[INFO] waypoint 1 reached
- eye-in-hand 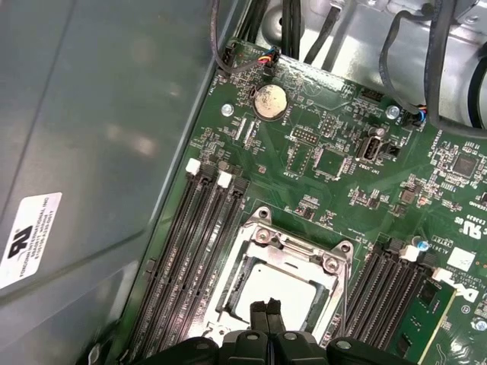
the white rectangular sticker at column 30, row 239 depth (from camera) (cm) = 9.2
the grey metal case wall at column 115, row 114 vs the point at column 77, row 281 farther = point at column 77, row 281
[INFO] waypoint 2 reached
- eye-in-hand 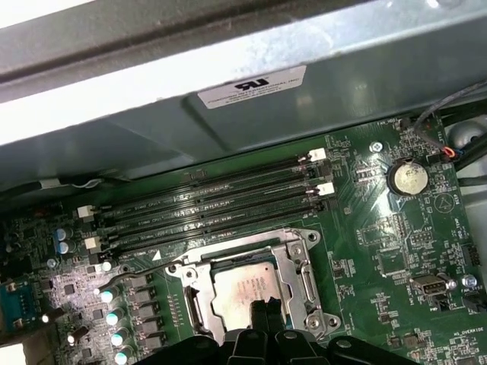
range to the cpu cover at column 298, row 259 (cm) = 19.0
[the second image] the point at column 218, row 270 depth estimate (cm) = 19.1
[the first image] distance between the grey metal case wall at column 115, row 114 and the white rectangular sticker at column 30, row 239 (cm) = 5.0
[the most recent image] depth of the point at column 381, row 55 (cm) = 8.6
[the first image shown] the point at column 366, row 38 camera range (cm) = 19.2
